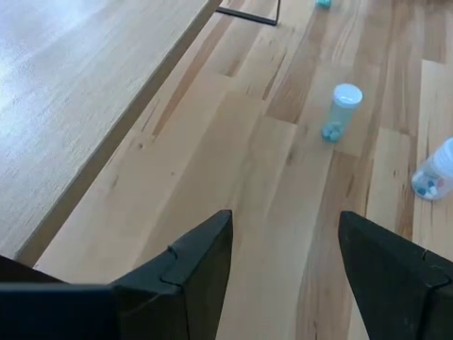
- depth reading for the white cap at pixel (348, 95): 28.1 centimeters
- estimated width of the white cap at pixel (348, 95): 2.7 centimeters
